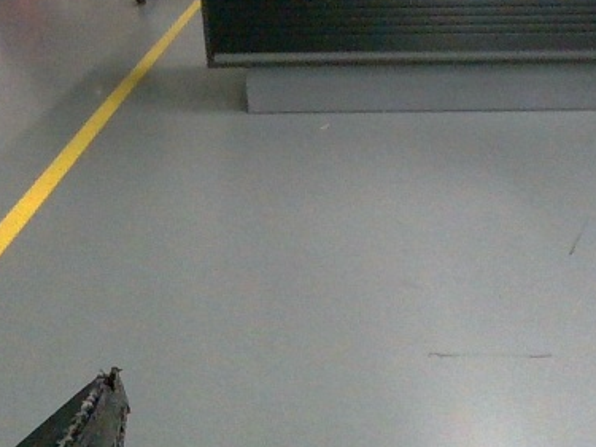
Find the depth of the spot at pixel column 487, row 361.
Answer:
around 3.0 ft
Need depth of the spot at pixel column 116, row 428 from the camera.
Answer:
around 0.3 ft
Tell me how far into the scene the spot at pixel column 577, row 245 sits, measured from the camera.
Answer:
around 3.9 ft
